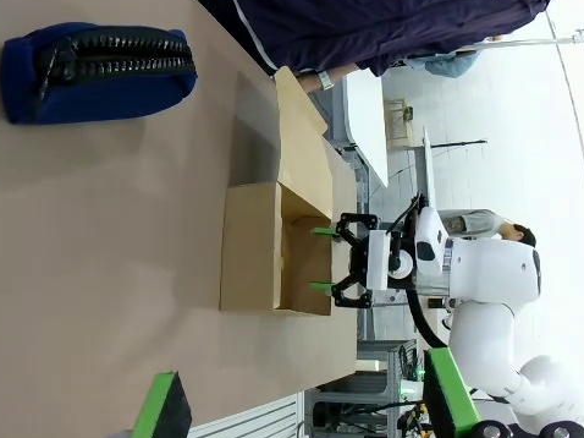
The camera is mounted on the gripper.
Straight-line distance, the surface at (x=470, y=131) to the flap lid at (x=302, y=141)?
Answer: 4.08 m
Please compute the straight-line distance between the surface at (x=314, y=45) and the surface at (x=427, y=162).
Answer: 3.39 m
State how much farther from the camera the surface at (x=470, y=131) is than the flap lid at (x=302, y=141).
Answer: 3.55 m
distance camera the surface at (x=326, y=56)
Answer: 0.85 m
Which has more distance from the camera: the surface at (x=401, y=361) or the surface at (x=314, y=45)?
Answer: the surface at (x=401, y=361)
